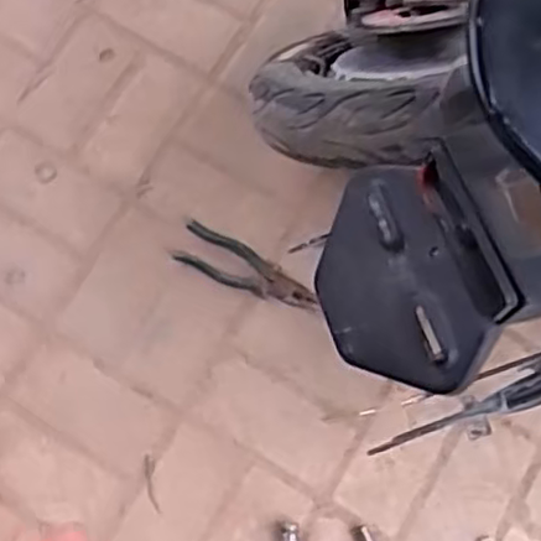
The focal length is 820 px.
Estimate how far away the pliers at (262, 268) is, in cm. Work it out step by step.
Edges: (182, 252), (307, 309)
True span parallel to the image plane: about 17.1 cm
Apparent span = sqrt((307 - 182)^2 + (309 - 252)^2) = 137 px
Distance from the camera = focal length * true span / apparent span = 820 * 17.1 / 137 = 102.4 cm
